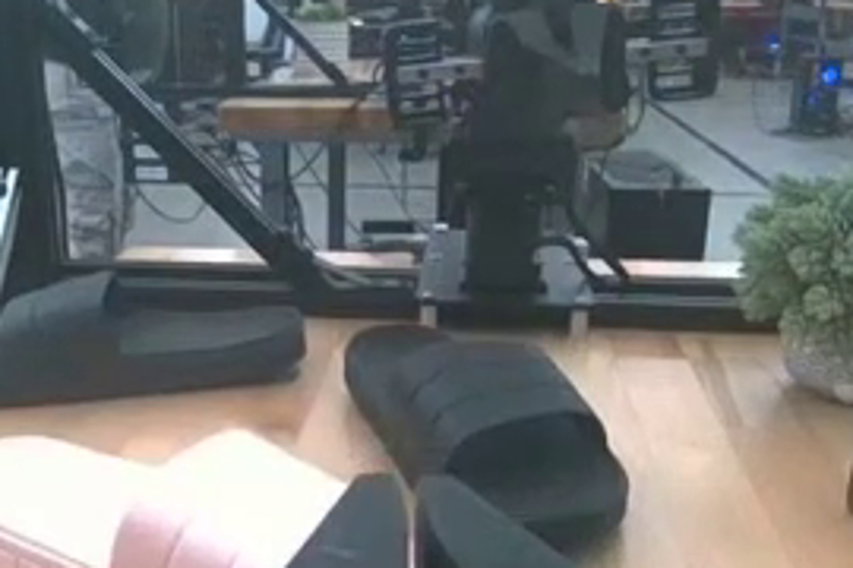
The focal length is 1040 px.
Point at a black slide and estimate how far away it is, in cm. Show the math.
Pixel: (80, 348)
Opposite edges: (105, 272), (117, 395)
Size in the image = √((117 − 105)² + (395 − 272)²) = 124 px
Physical size ≈ 7.5 cm
Distance = focal length × physical size ÷ size in the image = 1040 × 7.5 ÷ 124 = 62.9 cm
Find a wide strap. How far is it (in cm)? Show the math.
Pixel: (488, 389)
Opposite edges: (408, 415), (577, 391)
Size in the image = √((577 − 408)² + (415 − 391)²) = 171 px
Physical size ≈ 8.0 cm
Distance = focal length × physical size ÷ size in the image = 1040 × 8.0 ÷ 171 = 48.7 cm
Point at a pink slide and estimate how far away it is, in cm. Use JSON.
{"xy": [150, 544], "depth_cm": 37.3}
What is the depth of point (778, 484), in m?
0.514
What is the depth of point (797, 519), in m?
0.480
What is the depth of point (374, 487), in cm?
9.9
